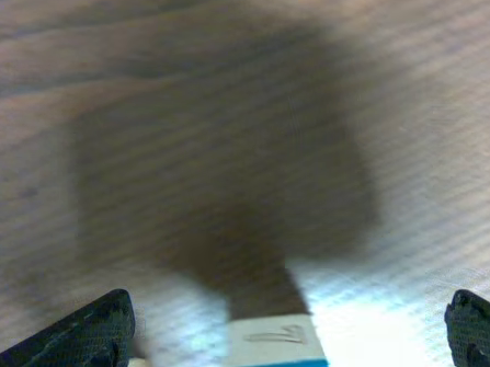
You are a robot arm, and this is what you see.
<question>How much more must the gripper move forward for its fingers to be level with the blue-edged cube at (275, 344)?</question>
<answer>0.6 centimetres</answer>
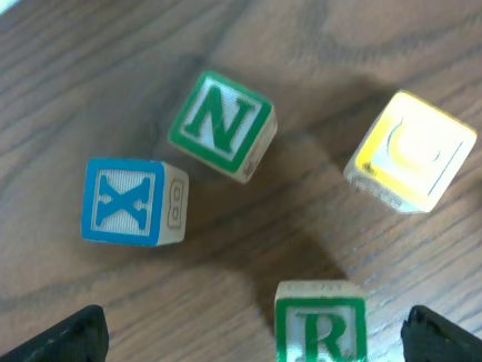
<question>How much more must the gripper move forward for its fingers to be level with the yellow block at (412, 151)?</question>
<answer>4.2 centimetres</answer>
